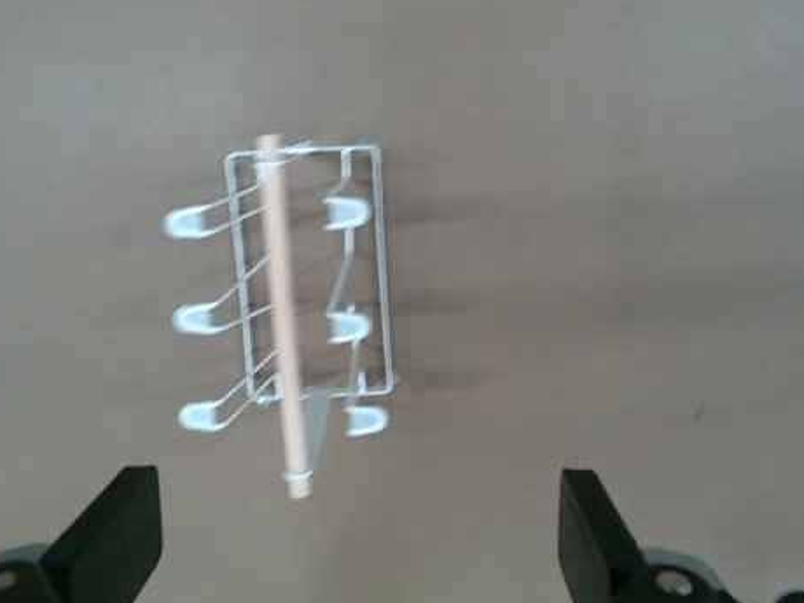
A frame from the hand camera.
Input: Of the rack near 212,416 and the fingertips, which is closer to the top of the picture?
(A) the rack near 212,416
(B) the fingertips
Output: (A) the rack near 212,416
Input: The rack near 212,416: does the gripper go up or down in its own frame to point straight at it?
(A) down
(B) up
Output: (A) down
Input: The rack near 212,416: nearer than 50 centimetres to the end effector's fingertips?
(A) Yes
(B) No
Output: (A) Yes
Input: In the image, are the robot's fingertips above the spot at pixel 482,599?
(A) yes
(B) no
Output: (A) yes
